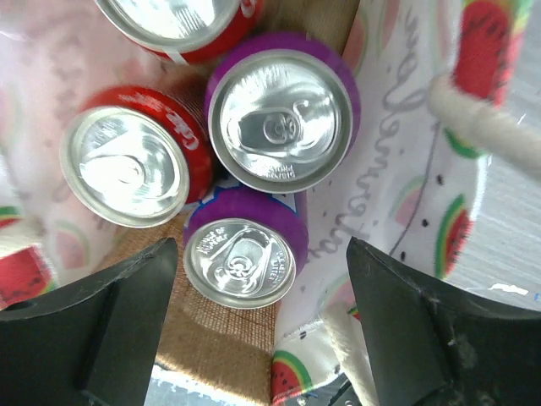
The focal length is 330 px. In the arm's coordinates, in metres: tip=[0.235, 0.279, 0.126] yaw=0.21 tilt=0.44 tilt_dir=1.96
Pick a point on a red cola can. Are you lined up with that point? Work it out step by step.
Red cola can: pixel (136, 150)
Where the gripper would land: (261, 243)
Gap right in the picture ≈ -0.050 m
Gap up in the picture ≈ 0.043 m
Picture right, in the arm's axes = (cos(yaw), sin(yaw)) = (cos(0.21), sin(0.21)) = (0.978, 0.208)
Picture up, in the arm's axes = (-sin(yaw), cos(yaw)) = (-0.208, 0.978)
Move = gap right × picture right + gap up × picture up = -0.050 × (0.978, 0.208) + 0.043 × (-0.208, 0.978) = (-0.058, 0.032) m
New position = tip + move = (0.235, 0.279) + (-0.058, 0.032) = (0.177, 0.311) m
Length of the move = √((-0.058)² + 0.032²) = 0.066 m
Lined up (within 0.02 m)? 0.066 ≥ 0.02, so no
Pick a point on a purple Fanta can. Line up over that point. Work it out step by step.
Purple Fanta can: pixel (245, 234)
Where the gripper would land: (261, 243)
Gap right in the picture ≈ -0.007 m
Gap up in the picture ≈ 0.005 m
Picture right, in the arm's axes = (cos(yaw), sin(yaw)) = (cos(0.21), sin(0.21)) = (0.978, 0.208)
Picture up, in the arm's axes = (-sin(yaw), cos(yaw)) = (-0.208, 0.978)
Move = gap right × picture right + gap up × picture up = -0.007 × (0.978, 0.208) + 0.005 × (-0.208, 0.978) = (-0.008, 0.003) m
New position = tip + move = (0.235, 0.279) + (-0.008, 0.003) = (0.227, 0.282) m
Length of the move = √((-0.008)² + 0.003²) = 0.009 m
Lined up to begin with (within 0.02 m)? 0.009 < 0.02, so yes
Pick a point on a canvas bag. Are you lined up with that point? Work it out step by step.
Canvas bag: pixel (201, 330)
Where the gripper would land: (261, 243)
Gap right in the picture ≈ -0.028 m
Gap up in the picture ≈ -0.042 m
Picture right, in the arm's axes = (cos(yaw), sin(yaw)) = (cos(0.21), sin(0.21)) = (0.978, 0.208)
Picture up, in the arm's axes = (-sin(yaw), cos(yaw)) = (-0.208, 0.978)
Move = gap right × picture right + gap up × picture up = -0.028 × (0.978, 0.208) + (-0.042) × (-0.208, 0.978) = (-0.019, -0.047) m
New position = tip + move = (0.235, 0.279) + (-0.019, -0.047) = (0.216, 0.232) m
Length of the move = √((-0.019)² + (-0.047)²) = 0.051 m
Lined up (within 0.02 m)? 0.051 ≥ 0.02, so no
